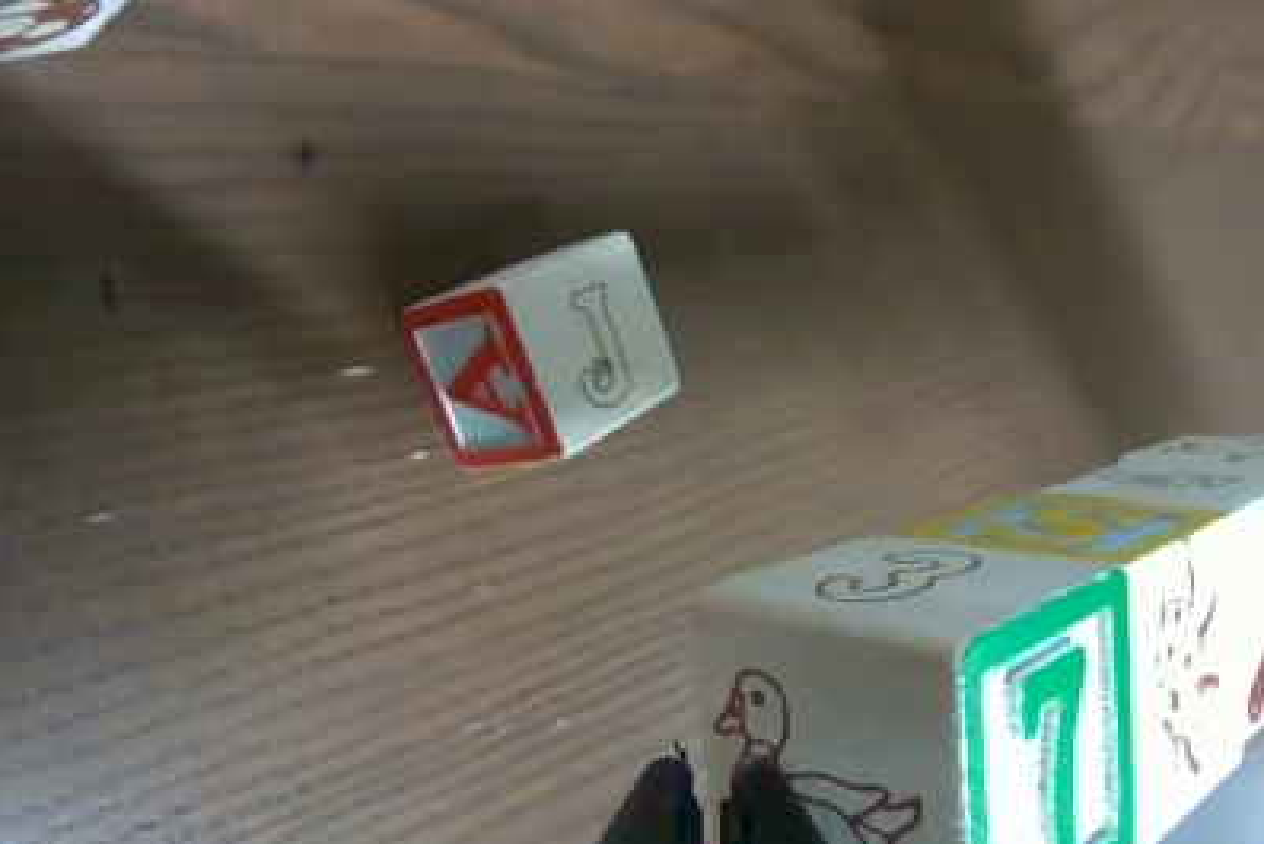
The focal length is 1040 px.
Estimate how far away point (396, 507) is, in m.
0.175
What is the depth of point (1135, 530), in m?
0.113
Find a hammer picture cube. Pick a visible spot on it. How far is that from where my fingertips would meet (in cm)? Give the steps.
Where the fingertips would meet: pixel (706, 814), depth ≈ 9.5 cm
Hammer picture cube: pixel (542, 355), depth ≈ 16.1 cm
Ahead = object depth - fingertip depth = 16.1 - 9.5 = 6.6 cm
Right of the fingertips ≈ -2.6 cm
Down from the fingertips ≈ -4.8 cm
Distance = √(ahead² + right² + down²) = √(6.6² + (-2.6)² + (-4.8)²) = 8.6 cm
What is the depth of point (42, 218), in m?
0.137
